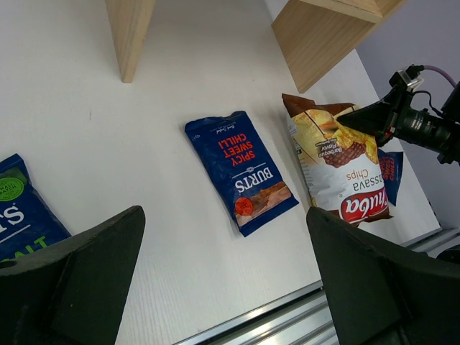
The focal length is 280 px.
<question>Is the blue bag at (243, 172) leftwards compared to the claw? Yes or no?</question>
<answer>No.</answer>
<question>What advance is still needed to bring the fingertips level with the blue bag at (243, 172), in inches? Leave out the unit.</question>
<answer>8.2</answer>
